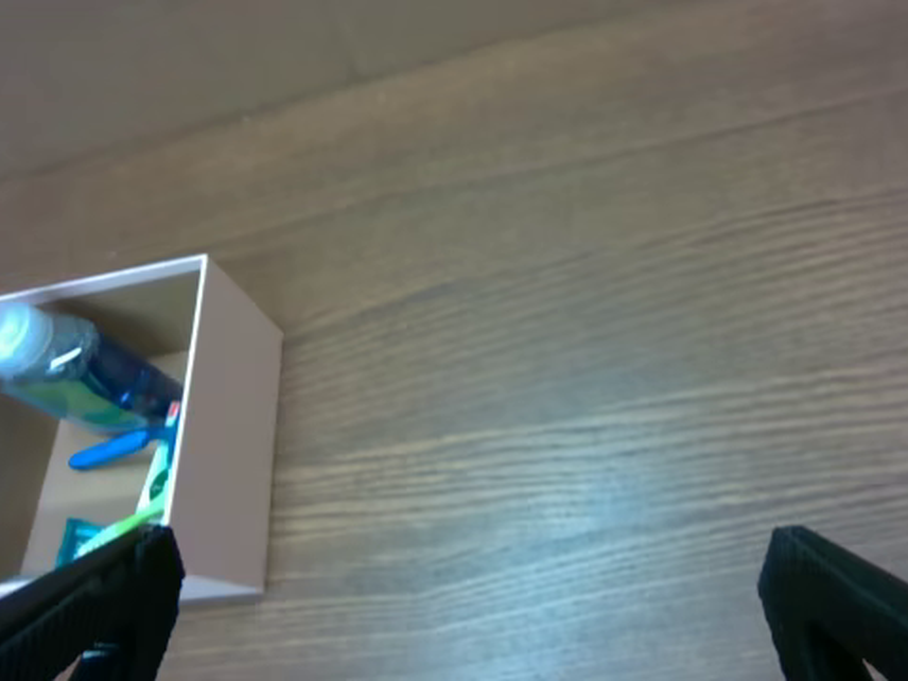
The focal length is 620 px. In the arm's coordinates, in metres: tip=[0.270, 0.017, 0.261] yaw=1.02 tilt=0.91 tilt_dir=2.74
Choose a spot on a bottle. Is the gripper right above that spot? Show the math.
Bottle: at (40, 352)
Spot straight below the gripper: (557, 625)
Offset right in the image ≈ -0.282 m
Offset up in the image ≈ 0.139 m
Image right, in the arm's axes = (cos(yaw), sin(yaw)) = (cos(1.02), sin(1.02)) = (0.523, 0.852)
Image up, in the arm's axes = (-sin(yaw), cos(yaw)) = (-0.852, 0.523)
Move = offset right × image right + offset up × image up = -0.282 × (0.523, 0.852) + 0.139 × (-0.852, 0.523) = (-0.266, -0.168) m
Target = tip + move = (0.270, 0.017) + (-0.266, -0.168) = (0.004, -0.151) m
Distance to move = √((-0.266)² + (-0.168)²) = 0.315 m
Lined up (within 0.02 m)? 0.315 ≥ 0.02, so no
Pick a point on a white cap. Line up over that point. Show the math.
White cap: at (2, 328)
Spot straight below the gripper: (557, 625)
Offset right in the image ≈ -0.292 m
Offset up in the image ≈ 0.145 m
Image right, in the arm's axes = (cos(yaw), sin(yaw)) = (cos(1.02), sin(1.02)) = (0.523, 0.852)
Image up, in the arm's axes = (-sin(yaw), cos(yaw)) = (-0.852, 0.523)
Move = offset right × image right + offset up × image up = -0.292 × (0.523, 0.852) + 0.145 × (-0.852, 0.523) = (-0.276, -0.173) m
Target = tip + move = (0.270, 0.017) + (-0.276, -0.173) = (-0.006, -0.156) m
Distance to move = √((-0.276)² + (-0.173)²) = 0.326 m
Lined up before moving (within 0.02 m)? 0.326 ≥ 0.02, so no
